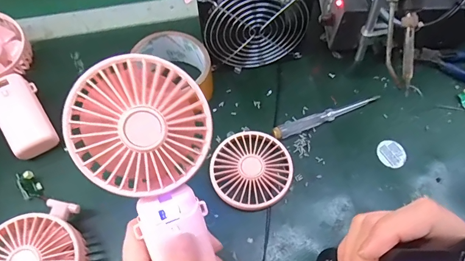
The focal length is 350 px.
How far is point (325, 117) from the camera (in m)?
0.41
